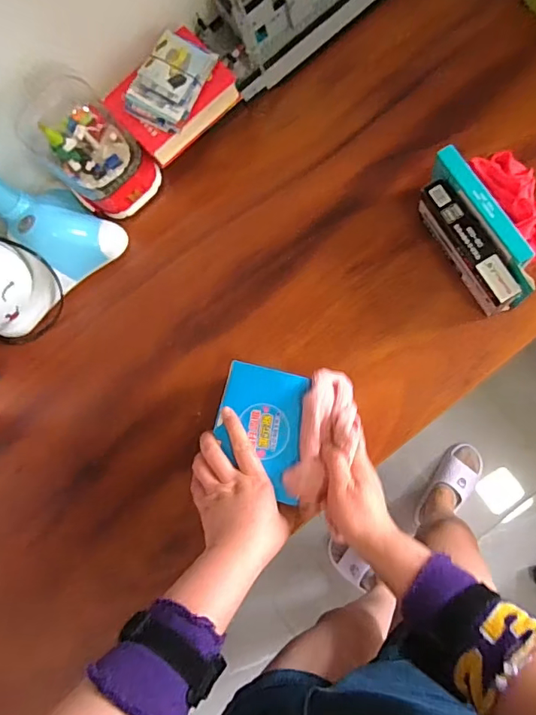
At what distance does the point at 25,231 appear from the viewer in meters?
0.618

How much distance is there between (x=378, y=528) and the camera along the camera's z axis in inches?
16.85

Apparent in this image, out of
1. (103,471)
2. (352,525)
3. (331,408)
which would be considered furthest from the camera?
(103,471)

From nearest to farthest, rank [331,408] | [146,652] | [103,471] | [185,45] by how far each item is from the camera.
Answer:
[146,652] < [331,408] < [185,45] < [103,471]

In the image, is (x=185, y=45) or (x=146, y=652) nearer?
(x=146, y=652)

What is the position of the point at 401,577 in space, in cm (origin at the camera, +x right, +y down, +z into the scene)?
(11.5, 18.9, 40.2)

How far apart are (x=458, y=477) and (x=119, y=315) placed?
3.073ft

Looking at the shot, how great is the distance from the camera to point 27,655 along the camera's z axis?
2.103 ft

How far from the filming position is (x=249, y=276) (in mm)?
628

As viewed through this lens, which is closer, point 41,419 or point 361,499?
point 361,499

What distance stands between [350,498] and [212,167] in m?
0.474

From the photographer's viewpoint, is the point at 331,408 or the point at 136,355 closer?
the point at 331,408

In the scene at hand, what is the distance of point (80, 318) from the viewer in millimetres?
674

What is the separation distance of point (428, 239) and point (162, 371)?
14.65 inches

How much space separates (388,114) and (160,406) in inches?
18.91

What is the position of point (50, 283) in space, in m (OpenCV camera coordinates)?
(-0.273, -0.093, 0.655)

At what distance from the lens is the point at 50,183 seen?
677 mm

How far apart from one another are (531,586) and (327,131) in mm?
1180

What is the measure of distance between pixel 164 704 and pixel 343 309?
0.426 meters

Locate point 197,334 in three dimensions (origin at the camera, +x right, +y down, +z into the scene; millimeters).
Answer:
(-87, -28, 637)

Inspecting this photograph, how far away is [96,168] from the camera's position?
24.17 inches

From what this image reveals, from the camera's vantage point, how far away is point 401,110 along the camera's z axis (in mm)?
631

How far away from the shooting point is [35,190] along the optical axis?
0.667 m
